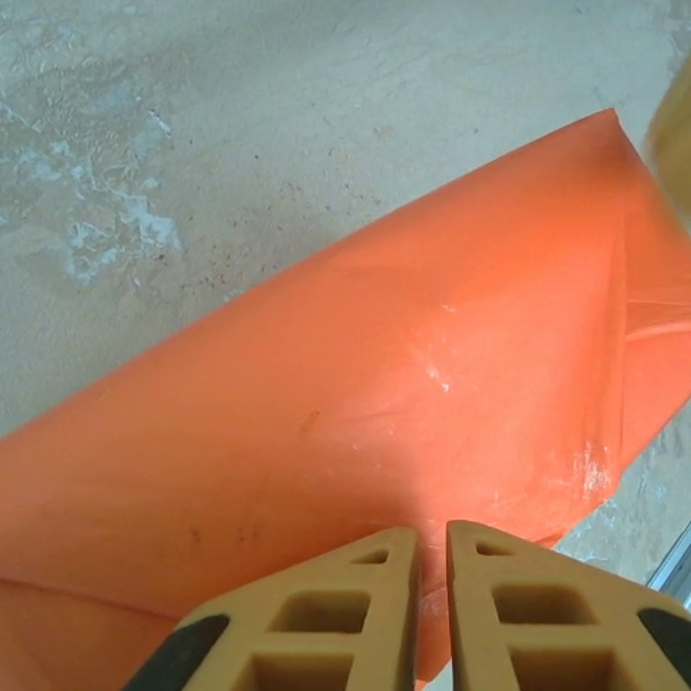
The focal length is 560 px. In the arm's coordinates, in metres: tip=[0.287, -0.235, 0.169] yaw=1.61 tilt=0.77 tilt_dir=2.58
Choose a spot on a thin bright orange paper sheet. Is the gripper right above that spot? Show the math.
Thin bright orange paper sheet: at (472, 360)
Where the gripper would land: (428, 546)
Gap right in the picture ≈ 0.006 m
Gap up in the picture ≈ 0.032 m
Picture right, in the arm's axes = (cos(yaw), sin(yaw)) = (cos(1.61), sin(1.61)) = (-0.039, 0.999)
Picture up, in the arm's axes = (-sin(yaw), cos(yaw)) = (-0.999, -0.039)
Move = gap right · picture right + gap up · picture up = 0.006 · (-0.039, 0.999) + 0.032 · (-0.999, -0.039) = (-0.032, 0.005) m
New position = tip + move = (0.287, -0.235) + (-0.032, 0.005) = (0.255, -0.230) m
Length of the move = √((-0.032)² + 0.005²) = 0.032 m
Lined up (within 0.02 m)? 0.032 ≥ 0.02, so no
